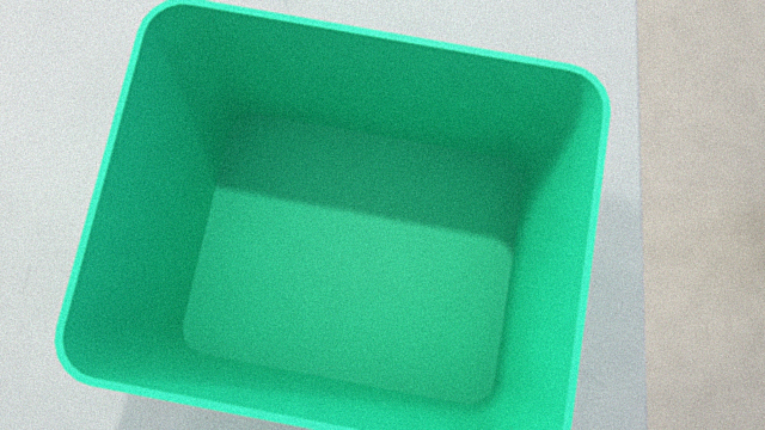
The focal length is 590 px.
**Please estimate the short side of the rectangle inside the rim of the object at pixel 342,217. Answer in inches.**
5.5 in

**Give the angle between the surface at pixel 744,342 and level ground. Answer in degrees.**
0 deg

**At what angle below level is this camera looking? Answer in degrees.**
80 deg

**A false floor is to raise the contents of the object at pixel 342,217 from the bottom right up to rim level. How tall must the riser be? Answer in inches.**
4.8 in

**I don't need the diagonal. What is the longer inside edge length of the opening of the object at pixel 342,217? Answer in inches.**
6.8 in

